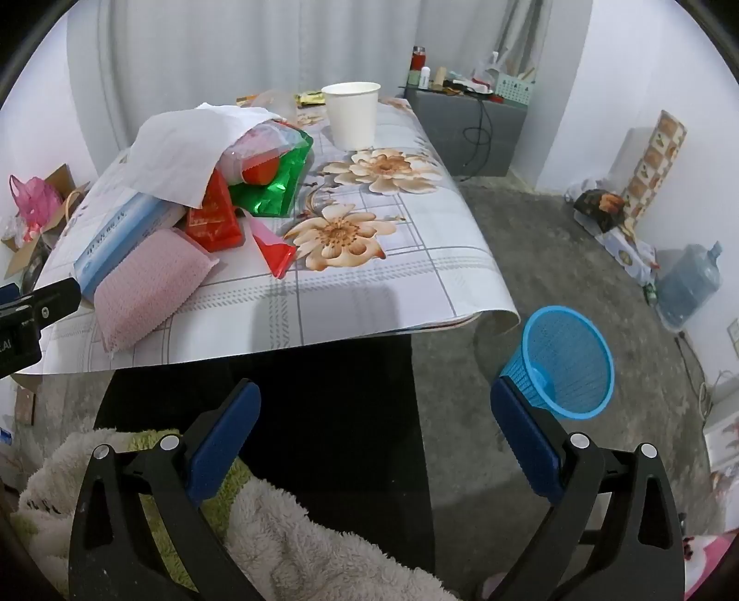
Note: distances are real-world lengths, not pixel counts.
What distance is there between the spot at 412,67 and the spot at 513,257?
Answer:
I'd say 893 mm.
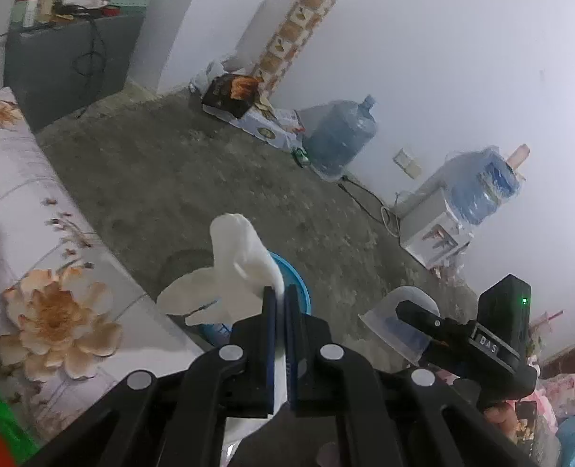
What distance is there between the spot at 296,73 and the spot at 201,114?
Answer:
I'd say 588 mm.
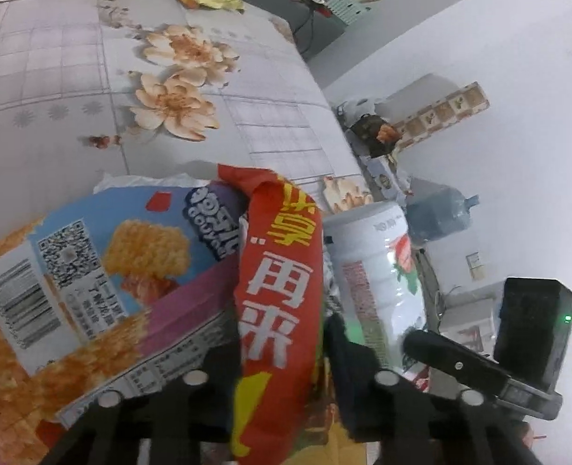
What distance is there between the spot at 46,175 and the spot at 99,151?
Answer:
I'd say 38 mm.
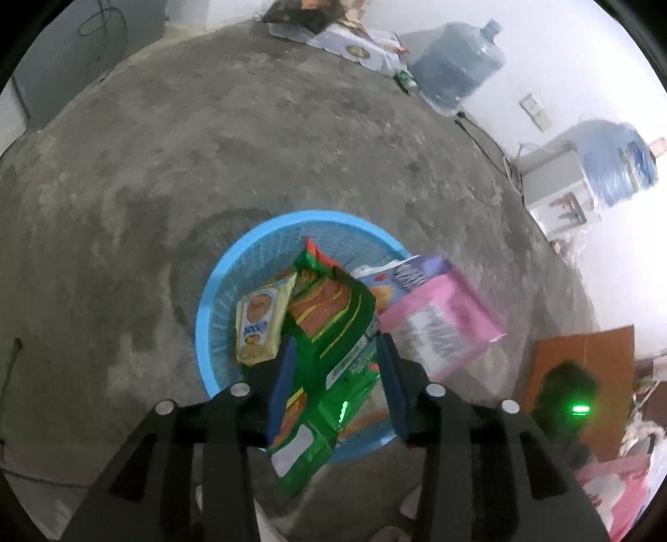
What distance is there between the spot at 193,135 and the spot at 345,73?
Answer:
I'd say 556 mm.
